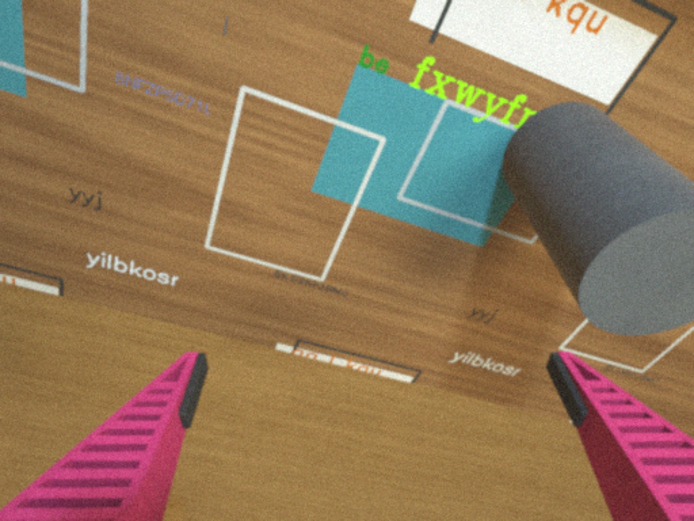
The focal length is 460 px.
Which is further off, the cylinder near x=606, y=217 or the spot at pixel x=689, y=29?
The spot at pixel x=689, y=29.
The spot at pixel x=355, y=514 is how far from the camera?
228.4 cm.
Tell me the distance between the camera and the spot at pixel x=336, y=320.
27.0 cm.
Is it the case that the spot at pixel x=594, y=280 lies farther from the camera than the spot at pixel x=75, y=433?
No.
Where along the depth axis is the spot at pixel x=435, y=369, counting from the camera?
29.6 cm.
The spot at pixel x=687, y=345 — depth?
28.1 cm.
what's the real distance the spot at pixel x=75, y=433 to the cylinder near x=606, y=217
221.3 cm.
